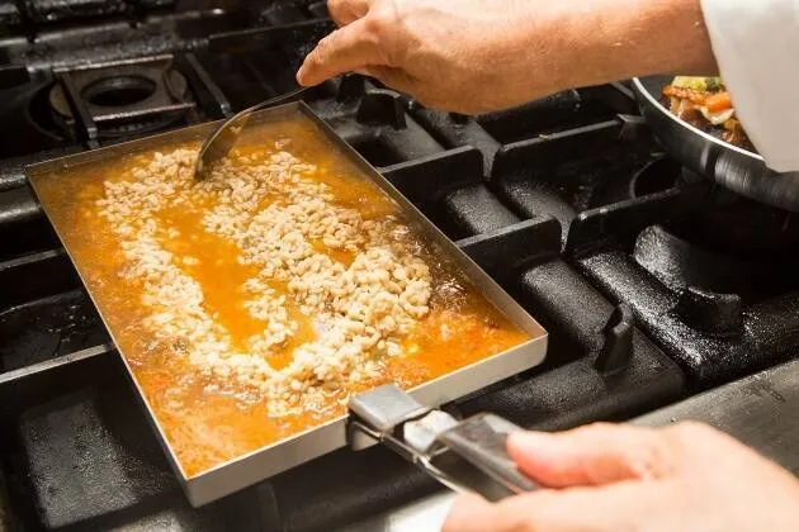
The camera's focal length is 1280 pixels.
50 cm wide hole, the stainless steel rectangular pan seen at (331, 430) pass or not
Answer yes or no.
Yes
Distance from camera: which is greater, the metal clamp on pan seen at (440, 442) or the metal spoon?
The metal spoon
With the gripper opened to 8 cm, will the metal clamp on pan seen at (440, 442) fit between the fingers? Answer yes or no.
Yes
